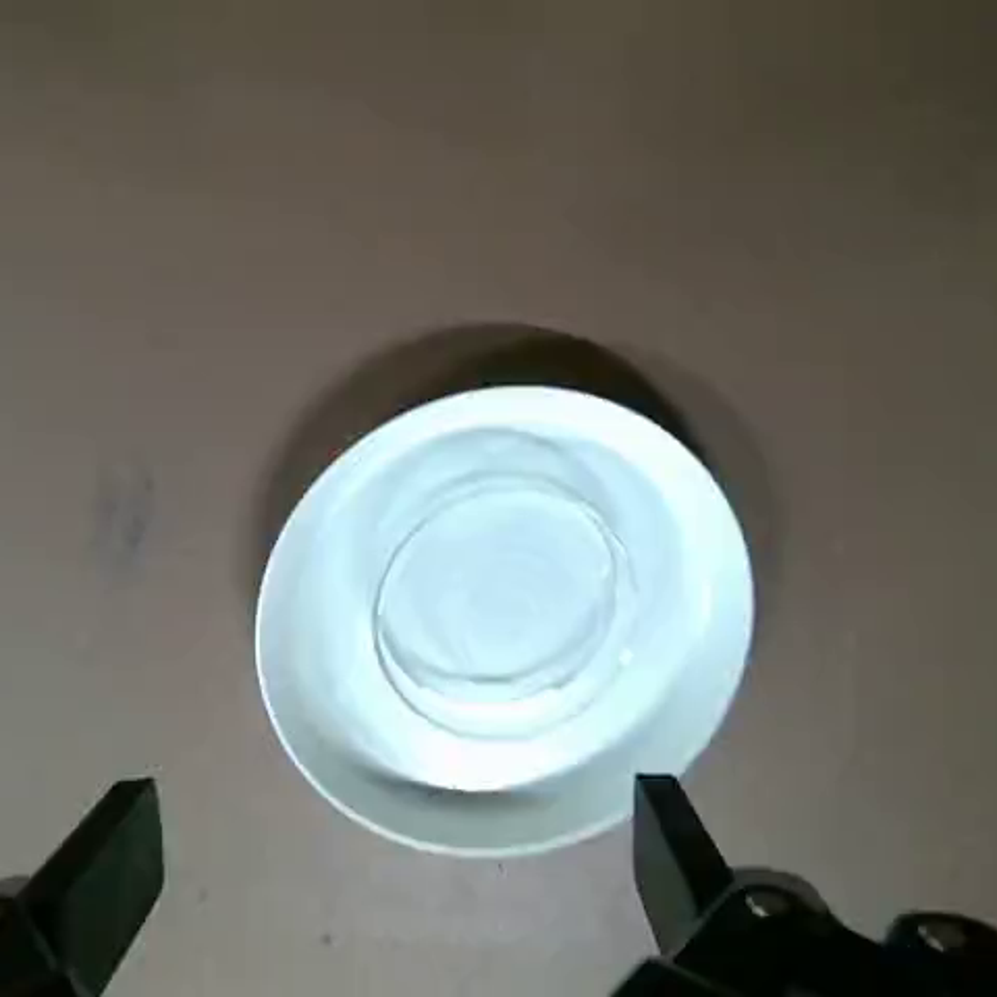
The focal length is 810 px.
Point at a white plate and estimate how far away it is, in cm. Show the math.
Pixel: (507, 611)
Endpoints: (258, 621), (750, 621)
Apparent size = 750 - 258 = 492 px
True size ≈ 18.5 cm
Depth = focal length * true size / apparent size = 810 * 18.5 / 492 = 30.5 cm
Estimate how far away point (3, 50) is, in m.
0.243
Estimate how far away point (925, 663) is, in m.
0.346
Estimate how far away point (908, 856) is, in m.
0.373
